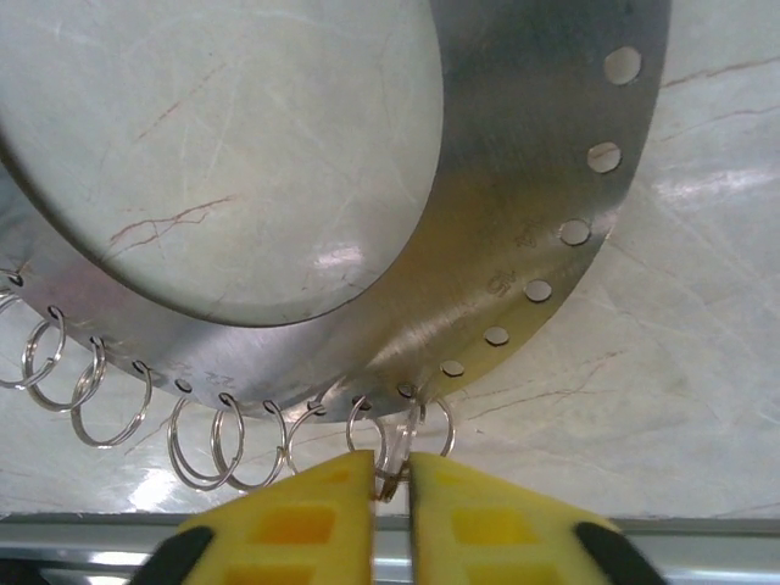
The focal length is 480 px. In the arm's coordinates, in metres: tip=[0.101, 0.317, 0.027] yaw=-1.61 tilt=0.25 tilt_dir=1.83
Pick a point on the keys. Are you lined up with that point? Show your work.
Keys: pixel (216, 435)
Going straight down, the gripper lands at: (405, 425)
Error right in the image ≈ -0.049 m
Error up in the image ≈ -0.013 m
Image right, in the arm's axes = (cos(yaw), sin(yaw)) = (cos(-1.61), sin(-1.61)) = (-0.039, -0.999)
Image up, in the arm's axes = (-sin(yaw), cos(yaw)) = (0.999, -0.039)
Move = error right × image right + error up × image up = -0.049 × (-0.039, -0.999) + (-0.013) × (0.999, -0.039) = (-0.011, 0.049) m
Goal = tip + move = (0.101, 0.317) + (-0.011, 0.049) = (0.090, 0.366) m
Distance to move = √((-0.011)² + 0.049²) = 0.050 m
Lined up (within 0.02 m)? 0.050 ≥ 0.02, so no
